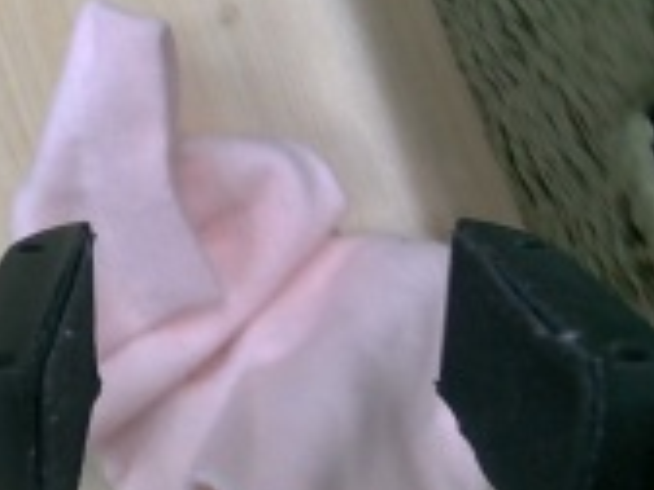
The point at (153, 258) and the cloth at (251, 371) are 1.4 inches apart.
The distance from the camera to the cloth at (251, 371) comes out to 8.0 inches.
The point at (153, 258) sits 7.9 inches from the camera.
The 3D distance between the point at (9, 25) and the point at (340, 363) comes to 5.3 inches.
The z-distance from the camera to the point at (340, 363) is 7.8 inches.
